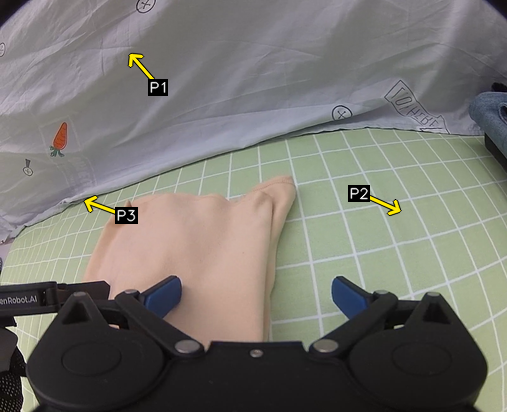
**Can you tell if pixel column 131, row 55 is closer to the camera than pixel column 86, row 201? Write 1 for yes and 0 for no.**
1

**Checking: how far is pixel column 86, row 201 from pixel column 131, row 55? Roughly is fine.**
Approximately 0.28 m

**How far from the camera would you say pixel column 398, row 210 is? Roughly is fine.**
Approximately 0.20 m

